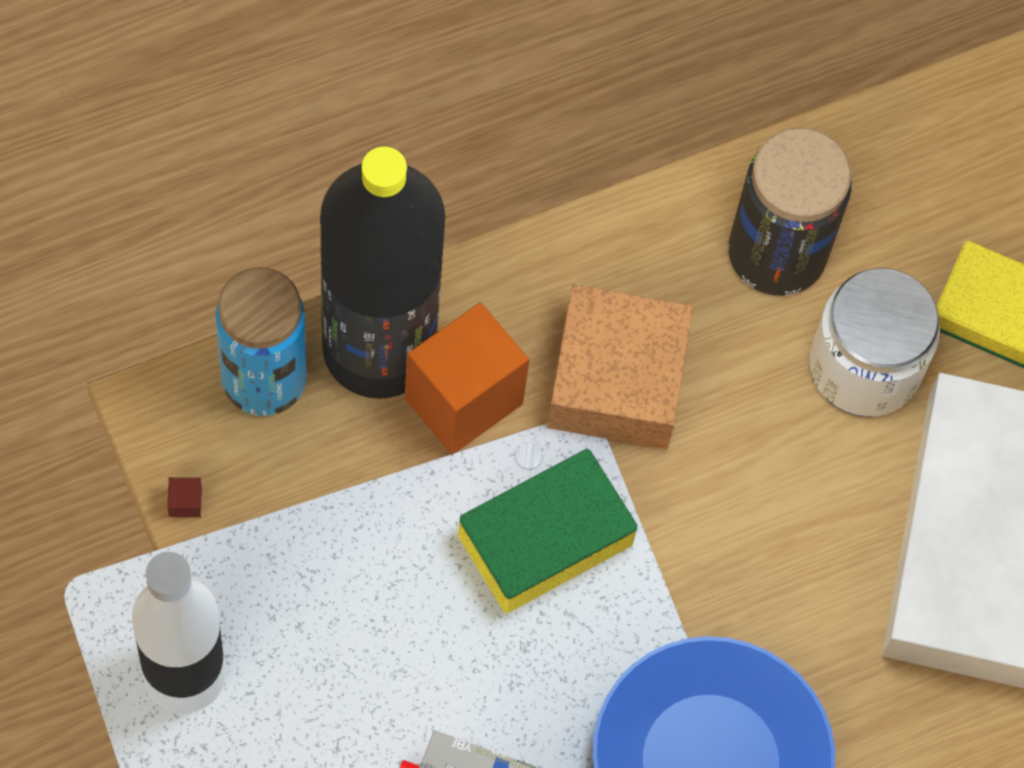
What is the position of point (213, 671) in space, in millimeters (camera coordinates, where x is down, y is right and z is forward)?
(206, -213, 2191)

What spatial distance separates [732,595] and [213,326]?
3.043 feet

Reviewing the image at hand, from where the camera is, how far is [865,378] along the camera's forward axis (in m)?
2.29

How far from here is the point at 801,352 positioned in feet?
7.82

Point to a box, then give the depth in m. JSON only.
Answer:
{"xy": [620, 367], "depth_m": 2.312}

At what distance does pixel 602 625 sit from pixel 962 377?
0.35m

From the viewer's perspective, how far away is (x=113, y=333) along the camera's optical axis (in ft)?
10.07

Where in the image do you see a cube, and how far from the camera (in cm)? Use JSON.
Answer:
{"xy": [184, 497], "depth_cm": 228.6}

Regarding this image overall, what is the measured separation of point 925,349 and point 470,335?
0.34 meters

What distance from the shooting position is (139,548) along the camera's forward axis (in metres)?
2.98

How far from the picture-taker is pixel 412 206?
6.929ft

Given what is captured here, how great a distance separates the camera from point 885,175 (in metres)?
2.44

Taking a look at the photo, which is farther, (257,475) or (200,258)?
(200,258)

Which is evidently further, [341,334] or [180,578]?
[341,334]

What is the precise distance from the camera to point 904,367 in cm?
228.3

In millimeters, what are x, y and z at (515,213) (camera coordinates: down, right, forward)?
(-175, 4, 3142)

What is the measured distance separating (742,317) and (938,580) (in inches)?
10.60

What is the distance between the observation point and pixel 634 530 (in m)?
2.27
